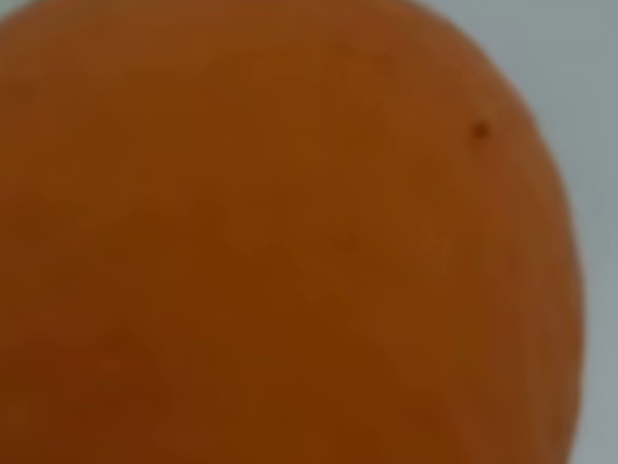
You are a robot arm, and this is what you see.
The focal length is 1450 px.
> What's the camera's distance to the spot at (609,97)?
327 millimeters from the camera.
> distance camera the spot at (590,305)
331 millimeters.
> Tell me how far it is between the spot at (590,305) and the spot at (8,8).
About 152 millimeters, straight-line.
> please estimate depth for the spot at (8,8)
It's 347 millimeters away.
> Distance of the spot at (595,433) from the lens?
Close to 332 millimeters.
